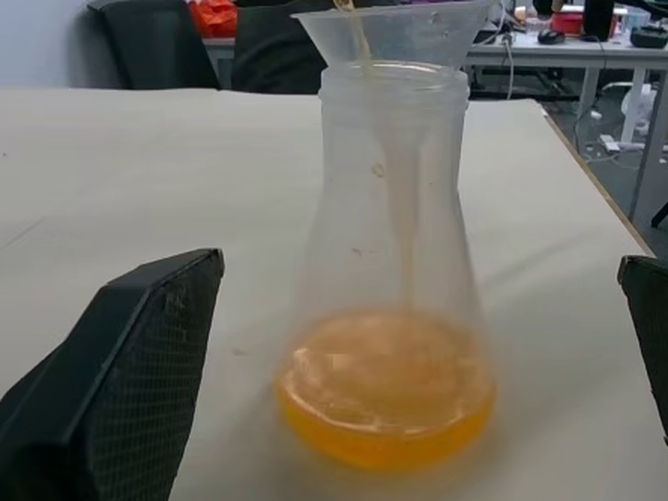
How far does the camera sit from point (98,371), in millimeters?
Approx. 63 millimeters
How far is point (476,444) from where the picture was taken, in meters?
Approx. 0.209 meters
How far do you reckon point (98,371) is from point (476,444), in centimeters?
Approx. 17.4 centimeters
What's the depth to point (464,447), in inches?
Approx. 8.2 inches
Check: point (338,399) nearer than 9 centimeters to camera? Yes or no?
No
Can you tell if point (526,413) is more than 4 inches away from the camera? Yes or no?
Yes
